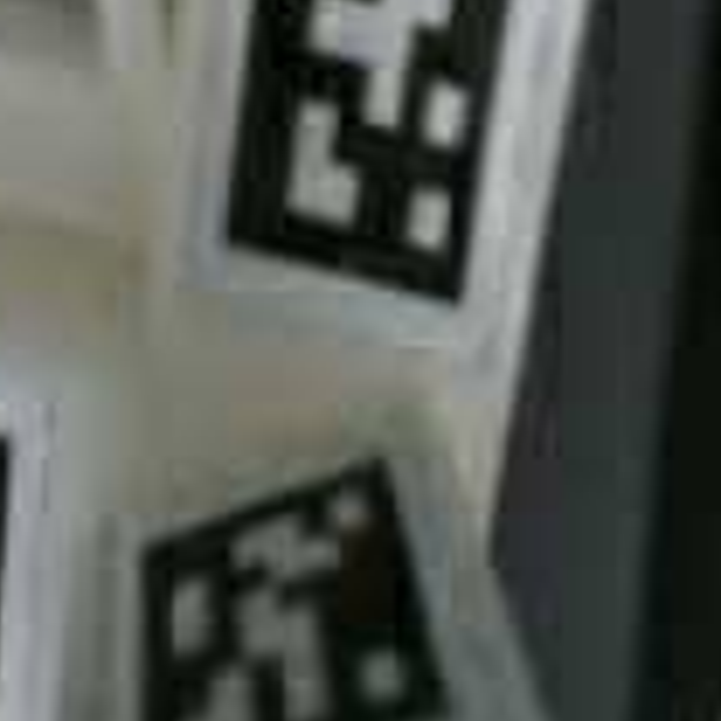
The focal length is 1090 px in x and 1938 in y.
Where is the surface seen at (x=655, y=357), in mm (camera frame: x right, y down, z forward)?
(54, -1, 211)

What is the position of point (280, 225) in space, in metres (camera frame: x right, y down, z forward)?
(-0.009, -0.009, 0.125)

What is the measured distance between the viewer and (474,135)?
0.127 metres

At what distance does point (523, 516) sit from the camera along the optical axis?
21.4cm

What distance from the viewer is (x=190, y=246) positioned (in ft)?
0.403

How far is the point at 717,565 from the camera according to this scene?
224 mm

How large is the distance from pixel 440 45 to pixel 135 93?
36mm

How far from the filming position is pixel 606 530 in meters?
0.218

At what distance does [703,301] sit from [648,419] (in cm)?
1.6

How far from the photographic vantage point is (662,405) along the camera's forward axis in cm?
21.3

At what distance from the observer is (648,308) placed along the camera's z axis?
0.208 meters

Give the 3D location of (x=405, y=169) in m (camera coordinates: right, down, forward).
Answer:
(0.005, -0.012, 0.126)

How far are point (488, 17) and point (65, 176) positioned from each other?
5.1 centimetres

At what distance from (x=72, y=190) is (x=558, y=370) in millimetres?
107

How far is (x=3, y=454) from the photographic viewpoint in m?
0.123

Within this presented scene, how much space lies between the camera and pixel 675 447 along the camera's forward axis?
21.6 cm

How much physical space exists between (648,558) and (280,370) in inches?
4.57
